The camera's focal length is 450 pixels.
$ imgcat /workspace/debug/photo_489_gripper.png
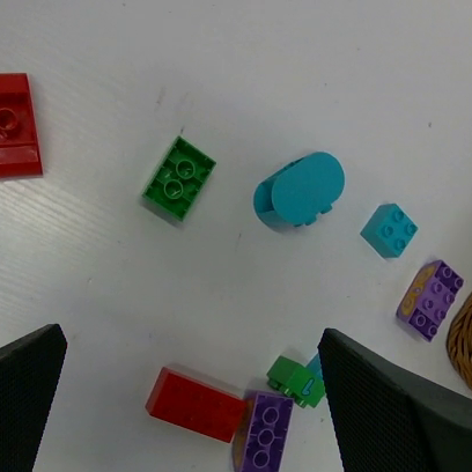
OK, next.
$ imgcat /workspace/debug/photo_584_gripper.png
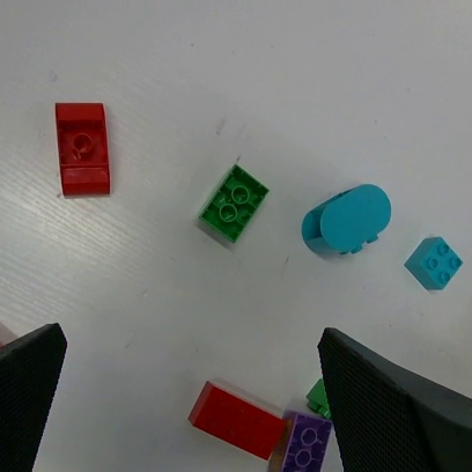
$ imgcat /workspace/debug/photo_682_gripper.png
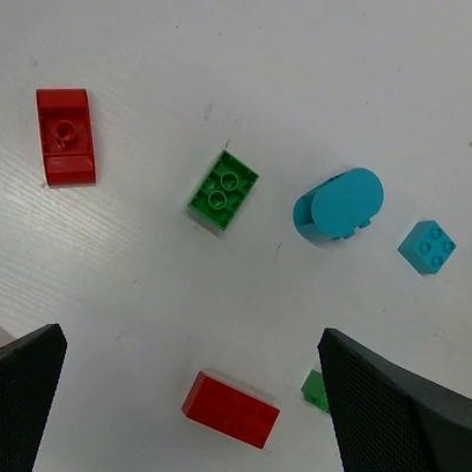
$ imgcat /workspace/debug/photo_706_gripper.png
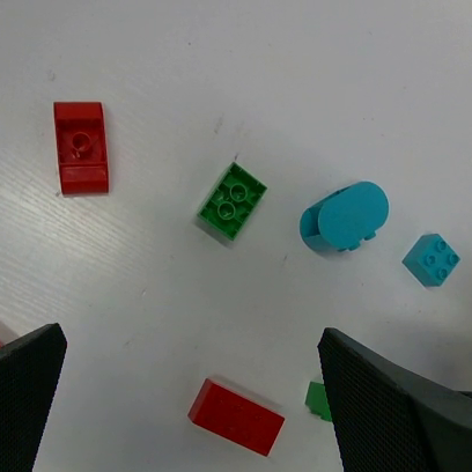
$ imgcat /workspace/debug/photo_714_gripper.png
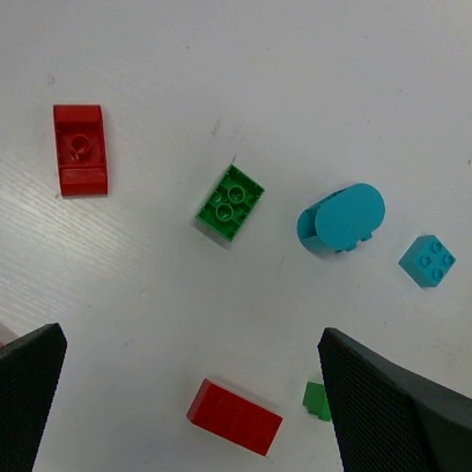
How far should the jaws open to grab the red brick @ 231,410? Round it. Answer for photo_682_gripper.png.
approx. 0.03 m

